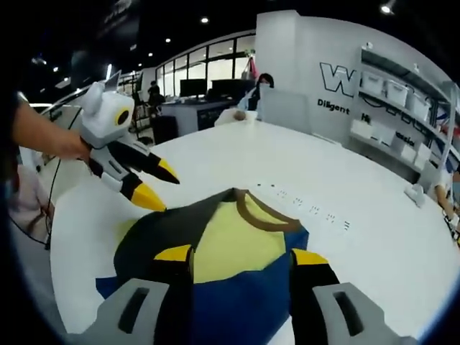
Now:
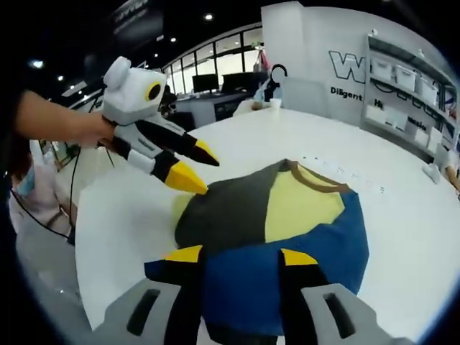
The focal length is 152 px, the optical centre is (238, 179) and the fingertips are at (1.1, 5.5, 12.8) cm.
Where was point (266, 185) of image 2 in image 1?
[204, 217]
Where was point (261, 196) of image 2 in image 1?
[195, 230]
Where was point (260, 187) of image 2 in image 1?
[197, 219]
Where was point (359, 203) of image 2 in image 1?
[306, 245]
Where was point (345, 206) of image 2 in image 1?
[286, 250]
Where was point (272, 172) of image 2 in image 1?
[213, 204]
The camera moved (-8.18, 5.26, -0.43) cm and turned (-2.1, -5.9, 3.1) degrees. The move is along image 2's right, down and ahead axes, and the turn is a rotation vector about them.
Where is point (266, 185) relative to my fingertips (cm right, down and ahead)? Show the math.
Match in image 1: (204, 217)
Lens distortion: small
Corrected for the turn = (204, 217) rotated by (2.1, 5.9, -3.1) degrees = (222, 212)
Disparity in x = 222 - 266 = -44 px
Pixels from centre = 222 - 238 = -16 px
Depth = (focal length × move right - pixels from centre × move ahead) / disparity = (152 × (-8.18) - (-16) × (-0.43)) / (-44) = (-1243.36 - 6.88) / (-44) = -1250.24 / (-44) = 28.4 cm
Right of the camera = (x - centre x) × depth / focal length = (266 - 238) × 28.4 / 152 = 5.2 cm
Down from the camera = (y - centre y) × depth / focal length = (185 - 179) × 28.4 / 152 = 1.1 cm
Offset = (right, down, depth) - fingertips = (5.2, 1.1, 28.4) - (1.1, 5.5, 12.8) = (4.1, -4.4, 15.6) cm
Would the fingertips close on that exact spot? no
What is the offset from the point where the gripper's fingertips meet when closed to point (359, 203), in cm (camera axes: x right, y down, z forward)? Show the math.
Match in image 1: (306, 245)
Lens distortion: too large to triangulate
Estimated depth ≈ 21.4 cm
Right of the camera ≈ 22.4 cm
Down from the camera ≈ 4.3 cm
Offset = (right, down, depth) - fingertips = (22.4, 4.3, 21.4) - (1.1, 5.5, 12.8) = (21.3, -1.2, 8.6) cm
Would the fingertips close on that exact spot? no
